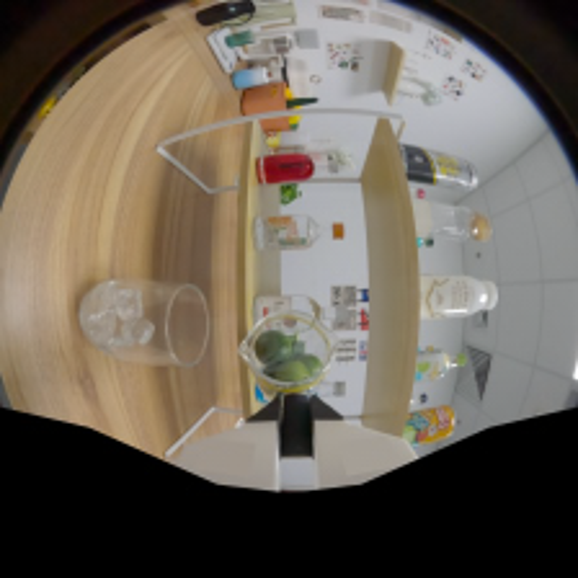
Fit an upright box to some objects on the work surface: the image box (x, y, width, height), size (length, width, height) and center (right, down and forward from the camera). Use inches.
clear glass cup: [80, 279, 129, 87]; [2.6, 2.5, 5.4]; [-5.5, 1.1, 6.2] in

